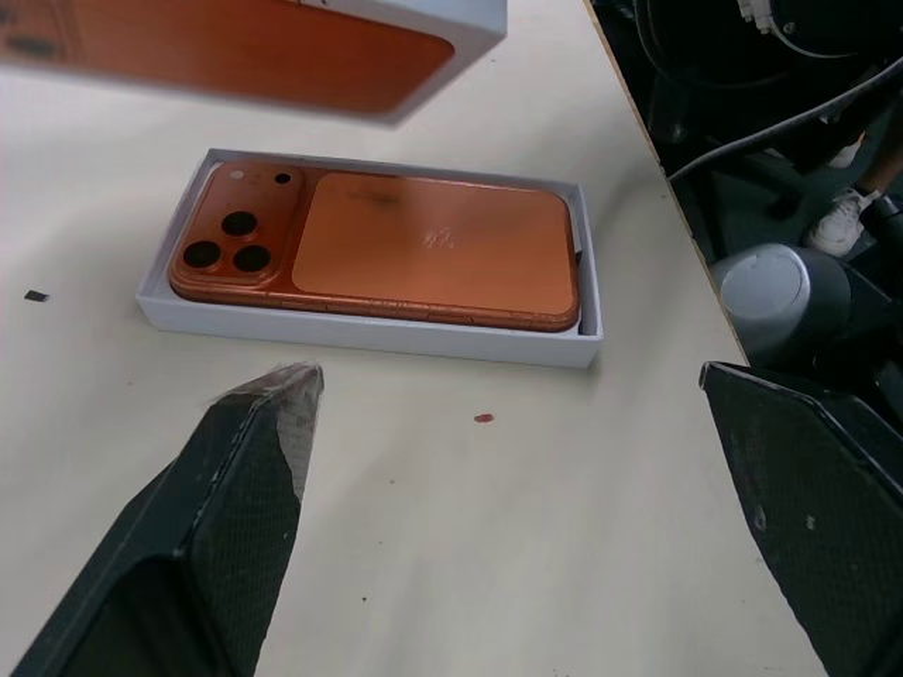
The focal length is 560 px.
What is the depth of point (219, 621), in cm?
6.1
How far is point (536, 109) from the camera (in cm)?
33.2
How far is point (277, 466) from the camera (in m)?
0.078
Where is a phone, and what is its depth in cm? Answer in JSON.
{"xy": [280, 236], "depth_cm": 21.9}
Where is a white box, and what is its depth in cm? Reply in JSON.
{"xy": [171, 313], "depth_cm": 21.2}
